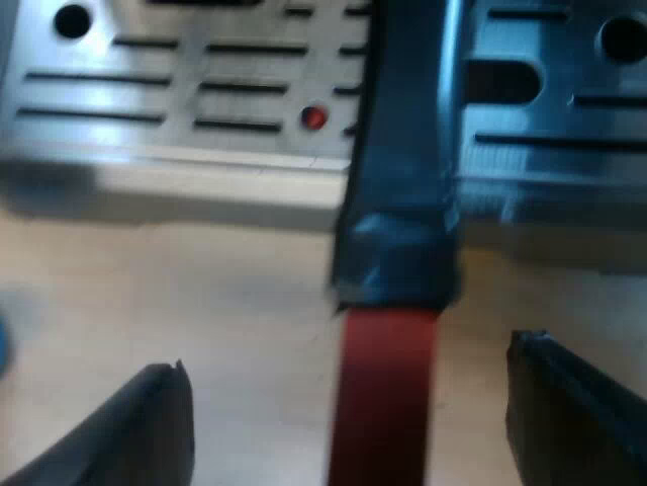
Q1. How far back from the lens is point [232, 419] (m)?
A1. 0.279 meters

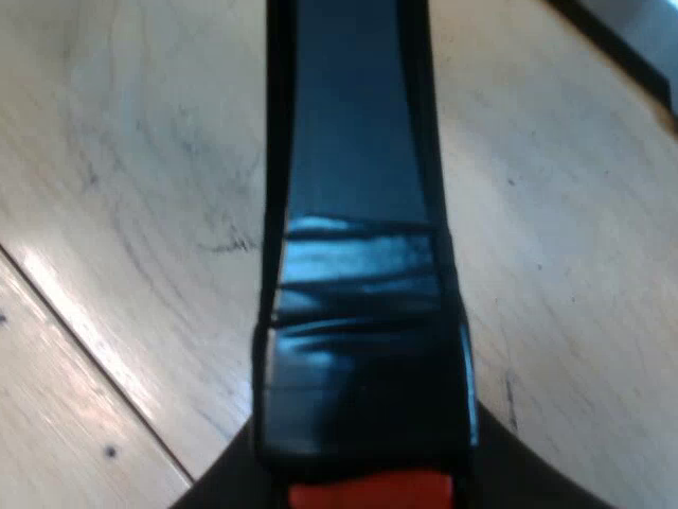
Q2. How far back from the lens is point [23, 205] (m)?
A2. 0.271 meters

